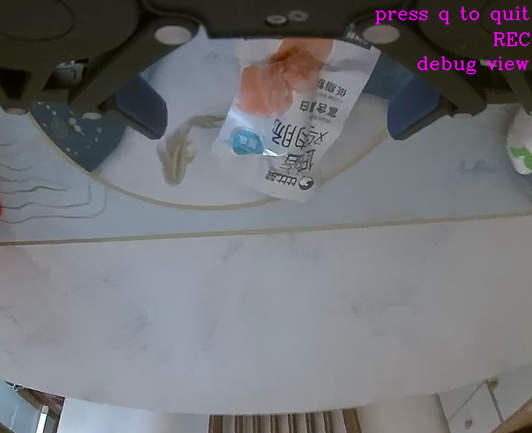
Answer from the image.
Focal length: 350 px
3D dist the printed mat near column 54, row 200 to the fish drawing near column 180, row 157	10.0 centimetres.
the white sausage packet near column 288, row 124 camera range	18.6 centimetres.
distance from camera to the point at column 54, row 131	18.4 centimetres.
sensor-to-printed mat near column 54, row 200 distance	21.3 centimetres.
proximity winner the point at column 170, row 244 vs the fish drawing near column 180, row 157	The fish drawing near column 180, row 157.
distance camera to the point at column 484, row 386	70.3 centimetres.
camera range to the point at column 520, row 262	26.7 centimetres.
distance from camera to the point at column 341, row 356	33.1 centimetres.
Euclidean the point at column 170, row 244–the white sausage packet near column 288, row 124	11.7 centimetres.
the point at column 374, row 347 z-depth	32.5 centimetres.
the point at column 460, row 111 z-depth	8.9 centimetres.
